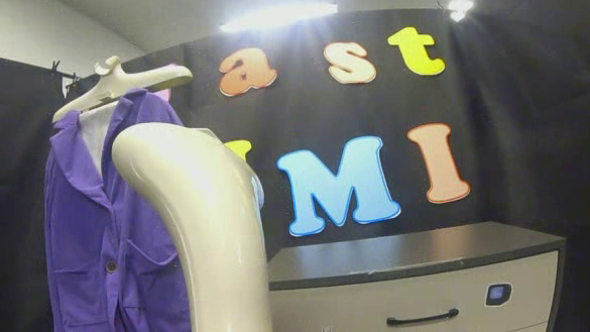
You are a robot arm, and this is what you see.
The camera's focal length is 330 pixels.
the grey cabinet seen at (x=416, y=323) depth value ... 408 millimeters
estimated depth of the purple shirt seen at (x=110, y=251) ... 499 millimeters
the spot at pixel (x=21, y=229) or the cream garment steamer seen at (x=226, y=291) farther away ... the spot at pixel (x=21, y=229)
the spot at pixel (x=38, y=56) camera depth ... 1620 millimeters
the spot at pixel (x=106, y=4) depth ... 2254 millimeters
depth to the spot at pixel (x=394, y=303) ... 418 millimeters
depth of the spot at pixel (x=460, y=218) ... 939 millimeters
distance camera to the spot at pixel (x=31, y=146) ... 1034 millimeters
